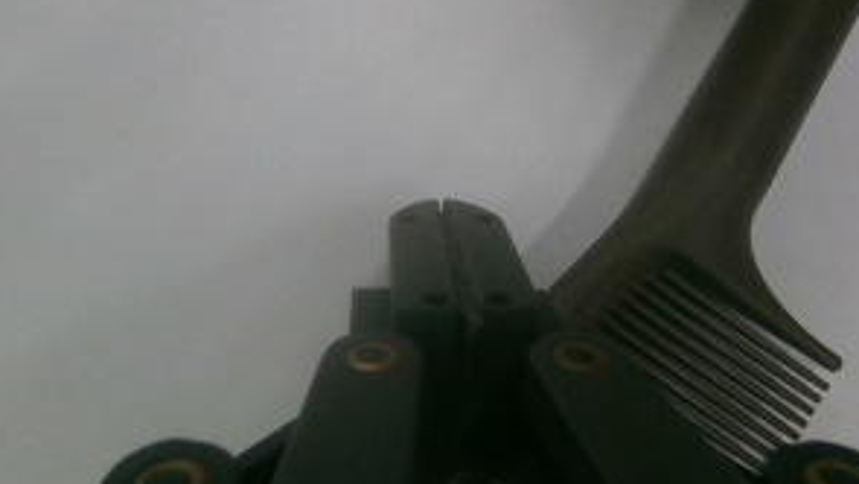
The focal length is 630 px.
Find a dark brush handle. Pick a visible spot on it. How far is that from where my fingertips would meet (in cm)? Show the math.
Where the fingertips would meet: pixel (433, 258), depth ~ 11.4 cm
Dark brush handle: pixel (732, 135), depth ~ 11.3 cm
Forward = object depth - fingertip depth = 11.3 - 11.4 = -0.1 cm
Right of the fingertips ~ 5.4 cm
Down from the fingertips ~ -2.2 cm
Straight-line distance = sqrt(forward**2 + right**2 + down**2) = sqrt((-0.1)**2 + 5.4**2 + (-2.2)**2) = 5.8 cm
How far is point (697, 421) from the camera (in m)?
0.088
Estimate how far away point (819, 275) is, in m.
0.121
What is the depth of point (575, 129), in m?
0.124
